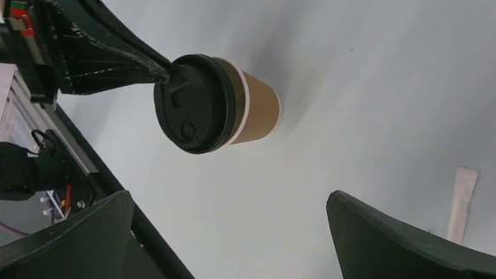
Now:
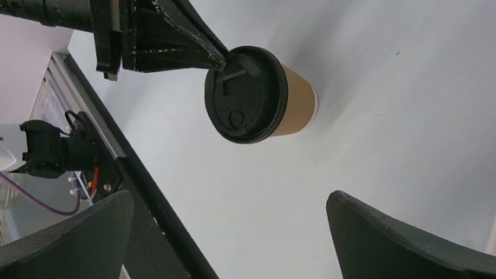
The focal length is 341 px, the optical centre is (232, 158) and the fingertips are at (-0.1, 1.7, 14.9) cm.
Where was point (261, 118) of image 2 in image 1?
[211, 128]
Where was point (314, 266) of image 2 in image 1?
[293, 264]
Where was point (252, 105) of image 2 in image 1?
[201, 116]
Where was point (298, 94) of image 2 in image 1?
[258, 98]
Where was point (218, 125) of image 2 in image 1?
[172, 138]
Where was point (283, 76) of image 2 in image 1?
[230, 83]
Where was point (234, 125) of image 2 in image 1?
[187, 137]
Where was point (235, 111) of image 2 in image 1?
[186, 123]
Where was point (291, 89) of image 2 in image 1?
[250, 94]
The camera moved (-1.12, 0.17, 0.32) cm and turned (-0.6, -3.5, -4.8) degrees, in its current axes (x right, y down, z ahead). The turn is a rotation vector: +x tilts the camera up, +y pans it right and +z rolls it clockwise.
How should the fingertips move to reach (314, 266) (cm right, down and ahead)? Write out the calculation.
Same point in image 1: (293, 264)
Lens distortion: small
Without the rotation = (293, 264) rotated by (0.6, 3.5, 4.8) degrees = (305, 267)
Disparity in x = 305 − 314 = -9 px, too small to triangulate
Estimated depth ≈ 36.5 cm
Right of the camera ≈ 8.9 cm
Down from the camera ≈ 11.7 cm
Offset = (right, down, depth) − fingertips = (8.9, 11.7, 36.5) − (-0.1, 1.7, 14.9) = (9.0, 10.0, 21.6) cm
Would the fingertips close on that exact spot? no
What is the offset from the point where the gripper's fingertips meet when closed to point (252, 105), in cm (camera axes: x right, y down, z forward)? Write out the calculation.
Same point in image 1: (201, 116)
Lens distortion: too large to triangulate
Estimated depth ≈ 29.5 cm
Right of the camera = (x − centre x) × depth ÷ focal length = (252 − 232) × 29.5 ÷ 341 = 1.7 cm
Down from the camera = (y − centre y) × depth ÷ focal length = (105 − 158) × 29.5 ÷ 341 = -4.6 cm
Offset = (right, down, depth) − fingertips = (1.7, -4.6, 29.5) − (-0.1, 1.7, 14.9) = (1.8, -6.3, 14.6) cm
Would the fingertips close on that exact spot? no
